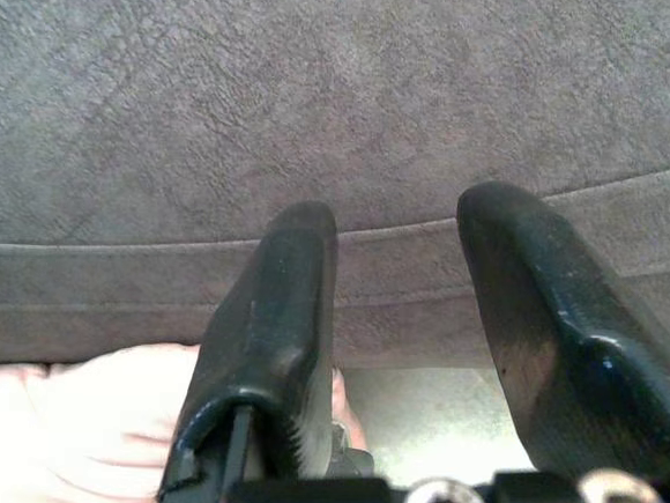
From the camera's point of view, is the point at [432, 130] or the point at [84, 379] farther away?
the point at [84, 379]

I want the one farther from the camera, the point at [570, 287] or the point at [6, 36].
the point at [6, 36]

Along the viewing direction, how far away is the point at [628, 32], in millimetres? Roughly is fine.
147 mm

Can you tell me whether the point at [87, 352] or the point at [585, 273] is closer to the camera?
the point at [585, 273]

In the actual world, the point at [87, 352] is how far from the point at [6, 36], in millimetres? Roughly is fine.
149 mm

